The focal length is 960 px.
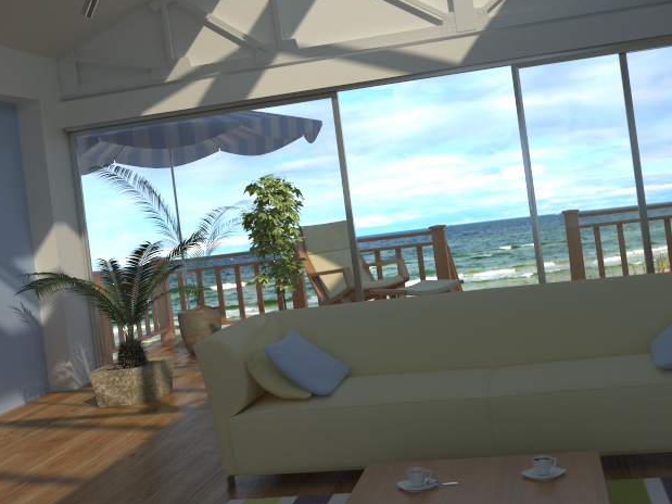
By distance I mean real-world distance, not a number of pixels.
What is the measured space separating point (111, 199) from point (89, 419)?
210 centimetres

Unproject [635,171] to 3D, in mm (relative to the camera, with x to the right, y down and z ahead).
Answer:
(2056, -559, 6672)

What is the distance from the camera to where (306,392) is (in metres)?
4.07

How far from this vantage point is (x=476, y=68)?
6802mm

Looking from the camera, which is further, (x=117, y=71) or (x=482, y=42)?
(x=117, y=71)

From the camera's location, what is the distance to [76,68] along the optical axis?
7484mm

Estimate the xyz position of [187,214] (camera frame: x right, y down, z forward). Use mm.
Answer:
(-1151, -290, 7410)

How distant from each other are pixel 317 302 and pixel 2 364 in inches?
90.2

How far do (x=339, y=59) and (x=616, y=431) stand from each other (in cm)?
396

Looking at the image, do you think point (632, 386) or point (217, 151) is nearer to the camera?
point (632, 386)

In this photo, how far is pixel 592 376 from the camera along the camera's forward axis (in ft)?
12.7

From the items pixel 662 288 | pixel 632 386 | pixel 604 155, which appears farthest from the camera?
pixel 604 155

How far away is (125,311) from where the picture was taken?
253 inches

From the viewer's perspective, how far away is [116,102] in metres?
7.33

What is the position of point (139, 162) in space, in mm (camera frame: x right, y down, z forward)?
(-1538, -701, 7459)

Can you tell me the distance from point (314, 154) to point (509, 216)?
671 centimetres

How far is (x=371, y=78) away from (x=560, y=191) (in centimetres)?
156

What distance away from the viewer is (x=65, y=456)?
5.12m

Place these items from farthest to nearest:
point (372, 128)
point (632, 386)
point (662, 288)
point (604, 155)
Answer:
point (372, 128) → point (604, 155) → point (662, 288) → point (632, 386)

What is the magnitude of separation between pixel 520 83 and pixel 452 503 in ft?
14.3

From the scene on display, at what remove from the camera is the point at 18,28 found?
258 inches

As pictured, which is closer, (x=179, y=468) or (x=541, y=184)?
(x=179, y=468)

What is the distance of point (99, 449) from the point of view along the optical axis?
521cm
